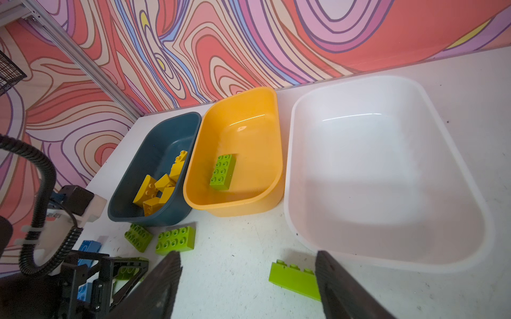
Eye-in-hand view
How far does the TCP still need to travel forward to reach the level of the yellow-orange rounded plastic tub at pixel 243,205? Answer: 12.2 cm
In this picture, the white rounded plastic tub at pixel 386,165 is left of the gripper or right? Answer: Right
Along the tool's pointing axis, how far past the tip is the white rounded plastic tub at pixel 386,165? Answer: 15.6 cm
